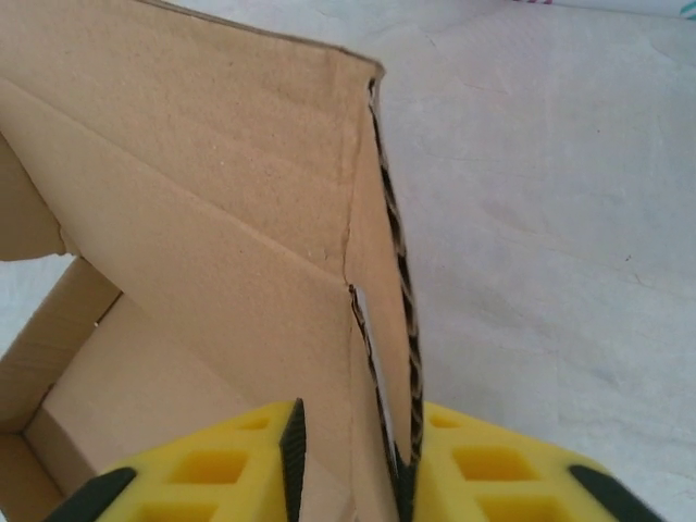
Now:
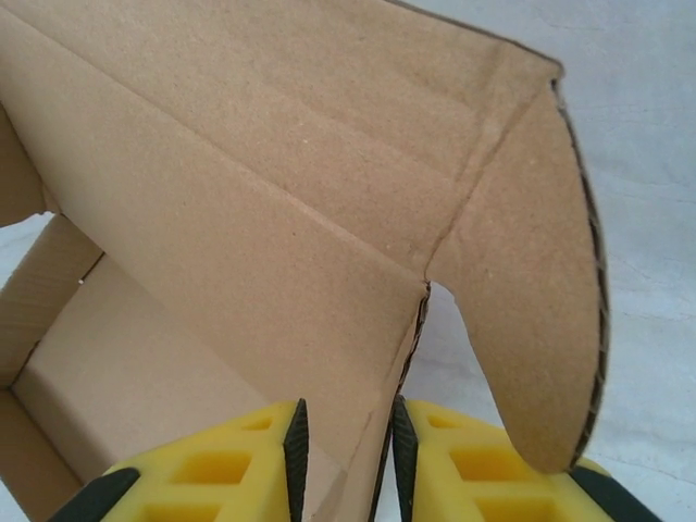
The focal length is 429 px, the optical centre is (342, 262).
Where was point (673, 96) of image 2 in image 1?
[555, 157]
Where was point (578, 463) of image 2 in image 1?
on the gripper
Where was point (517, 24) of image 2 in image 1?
[437, 80]
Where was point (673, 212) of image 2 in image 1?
[546, 258]
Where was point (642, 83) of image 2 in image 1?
[532, 143]
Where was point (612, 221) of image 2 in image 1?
[497, 263]
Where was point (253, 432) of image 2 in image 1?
on the gripper
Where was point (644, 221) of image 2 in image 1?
[522, 265]
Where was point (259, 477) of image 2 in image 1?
on the gripper
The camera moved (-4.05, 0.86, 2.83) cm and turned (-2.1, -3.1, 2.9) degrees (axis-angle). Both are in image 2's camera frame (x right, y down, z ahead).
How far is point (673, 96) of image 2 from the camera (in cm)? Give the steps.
Match in image 1: (555, 157)
Lens distortion: small
With the camera's turn undone = (555, 157) rotated by (2.1, 3.1, -2.9) degrees = (581, 125)
Parallax in x = 581 - 673 = -92 px
Pixels from centre = 581 - 342 = 239 px
Depth = (focal length · move right - pixels from centre · move ahead) / parallax = (429 · (-4.05) - 239 · 2.83) / (-92) = (-1737.45 - 676.37) / (-92) = -2413.82 / (-92) = 26.2 cm
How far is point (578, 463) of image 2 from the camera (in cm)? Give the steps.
Match in image 1: it moves with the camera, so can't triangulate
Estimated depth ≈ 6.2 cm
